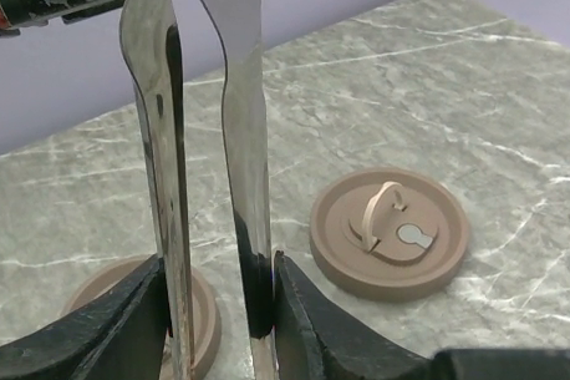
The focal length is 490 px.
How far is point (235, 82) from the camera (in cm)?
10.9
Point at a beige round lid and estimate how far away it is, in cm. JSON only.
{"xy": [390, 231], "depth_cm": 36.2}
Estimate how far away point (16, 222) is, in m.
0.450
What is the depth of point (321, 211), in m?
0.386
